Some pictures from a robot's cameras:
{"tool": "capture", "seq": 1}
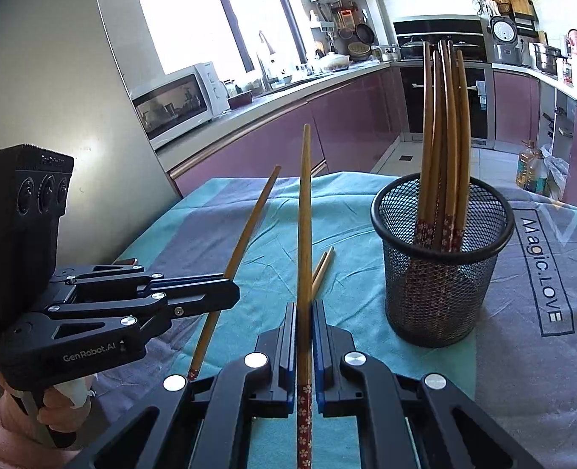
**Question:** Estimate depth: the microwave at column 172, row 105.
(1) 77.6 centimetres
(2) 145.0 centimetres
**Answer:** 1

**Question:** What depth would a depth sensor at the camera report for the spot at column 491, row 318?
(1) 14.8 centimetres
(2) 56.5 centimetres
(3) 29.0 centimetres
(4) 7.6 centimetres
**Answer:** 1

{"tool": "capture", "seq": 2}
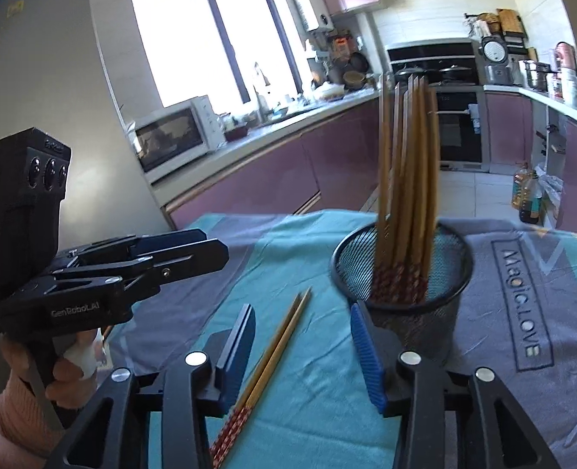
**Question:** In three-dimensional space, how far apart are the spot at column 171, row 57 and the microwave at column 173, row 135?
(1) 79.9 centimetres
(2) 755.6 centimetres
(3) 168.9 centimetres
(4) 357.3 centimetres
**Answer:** 1

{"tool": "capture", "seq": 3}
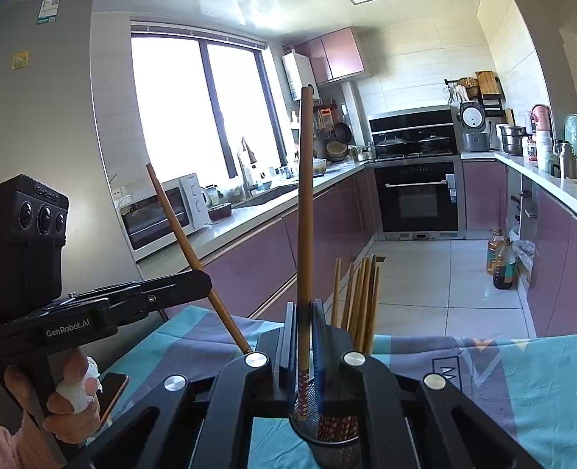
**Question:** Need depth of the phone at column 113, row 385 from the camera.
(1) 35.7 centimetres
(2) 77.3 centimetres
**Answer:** 1

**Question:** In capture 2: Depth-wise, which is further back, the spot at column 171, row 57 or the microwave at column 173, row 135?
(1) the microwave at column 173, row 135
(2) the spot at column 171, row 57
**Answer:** 2

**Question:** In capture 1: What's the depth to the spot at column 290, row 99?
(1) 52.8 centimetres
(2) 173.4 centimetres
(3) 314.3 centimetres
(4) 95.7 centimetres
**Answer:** 4

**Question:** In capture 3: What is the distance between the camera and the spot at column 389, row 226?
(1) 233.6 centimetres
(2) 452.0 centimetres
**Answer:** 1

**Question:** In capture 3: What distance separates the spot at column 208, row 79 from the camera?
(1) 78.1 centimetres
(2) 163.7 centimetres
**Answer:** 2

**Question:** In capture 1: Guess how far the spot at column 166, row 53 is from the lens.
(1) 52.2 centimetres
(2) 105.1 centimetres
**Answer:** 2

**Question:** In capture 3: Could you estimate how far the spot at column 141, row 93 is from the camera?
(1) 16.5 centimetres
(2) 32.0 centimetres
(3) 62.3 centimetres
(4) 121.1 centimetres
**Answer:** 4

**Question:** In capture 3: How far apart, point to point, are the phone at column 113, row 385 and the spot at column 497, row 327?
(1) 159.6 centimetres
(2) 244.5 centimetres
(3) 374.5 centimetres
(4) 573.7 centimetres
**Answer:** 1

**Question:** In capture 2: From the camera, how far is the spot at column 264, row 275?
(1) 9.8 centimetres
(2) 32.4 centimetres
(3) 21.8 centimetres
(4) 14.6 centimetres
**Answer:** 2

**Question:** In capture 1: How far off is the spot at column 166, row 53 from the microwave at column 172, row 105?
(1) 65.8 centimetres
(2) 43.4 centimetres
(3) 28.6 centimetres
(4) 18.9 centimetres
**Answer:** 1

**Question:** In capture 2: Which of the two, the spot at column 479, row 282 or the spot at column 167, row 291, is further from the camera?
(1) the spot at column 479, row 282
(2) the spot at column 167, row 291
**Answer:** 2

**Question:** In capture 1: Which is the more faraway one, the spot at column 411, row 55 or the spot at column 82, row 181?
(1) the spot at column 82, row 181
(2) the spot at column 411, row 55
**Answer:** 2

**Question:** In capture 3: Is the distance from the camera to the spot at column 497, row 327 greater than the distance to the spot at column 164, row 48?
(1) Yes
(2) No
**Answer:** 2

